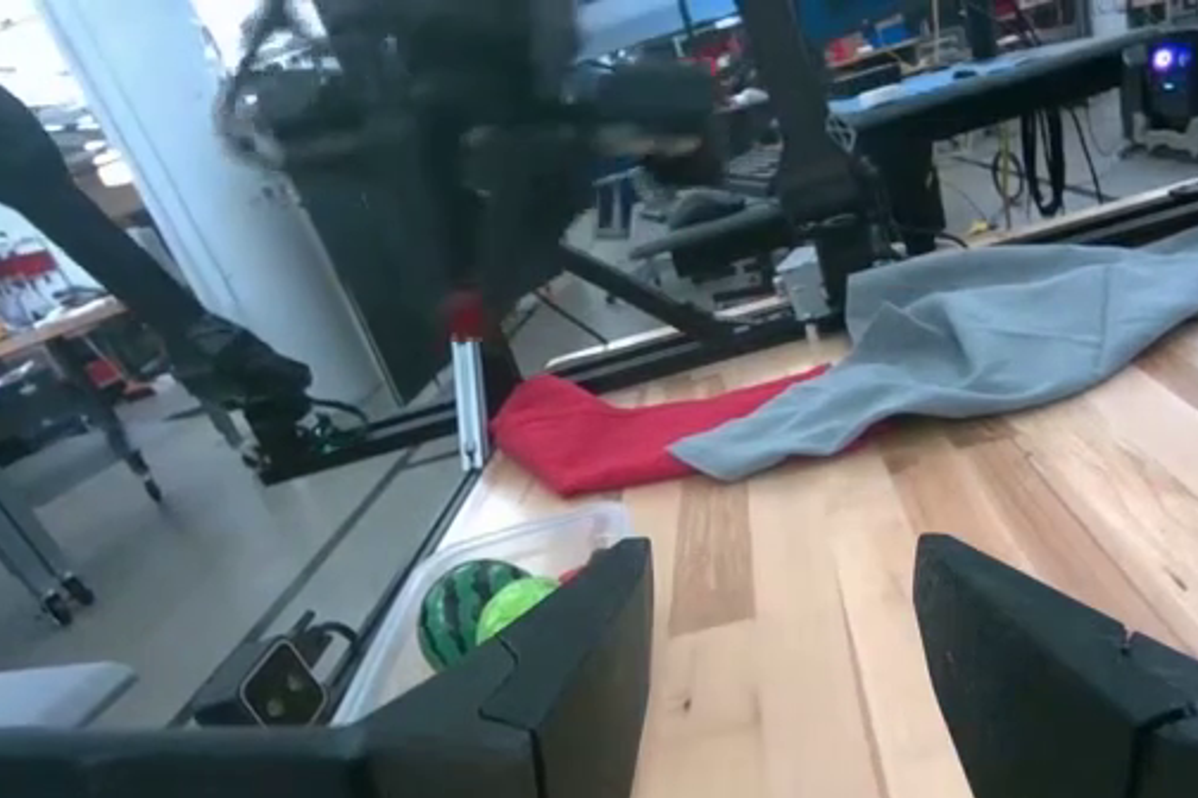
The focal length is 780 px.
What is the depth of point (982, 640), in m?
0.08
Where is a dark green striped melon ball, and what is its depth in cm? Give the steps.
Pixel: (476, 580)
Opposite edges: (423, 655), (493, 561)
Size in pixels = sqrt((493 - 423)^2 + (655 - 561)^2) = 117 px
Actual size ≈ 5.2 cm
Depth = focal length * actual size / size in pixels = 780 * 5.2 / 117 = 34.7 cm
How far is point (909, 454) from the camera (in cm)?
48.3
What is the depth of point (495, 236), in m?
0.30
